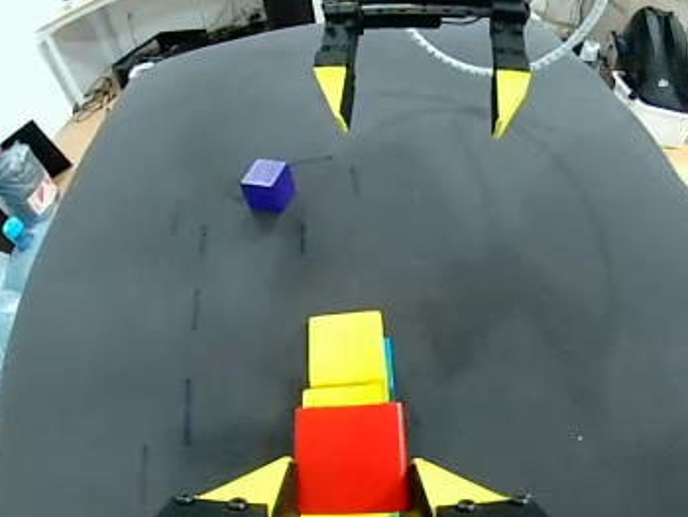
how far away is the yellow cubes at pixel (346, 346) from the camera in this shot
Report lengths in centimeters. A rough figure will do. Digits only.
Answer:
16
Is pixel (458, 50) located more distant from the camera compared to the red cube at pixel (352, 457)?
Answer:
Yes
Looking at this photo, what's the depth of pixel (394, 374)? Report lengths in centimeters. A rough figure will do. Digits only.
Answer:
24
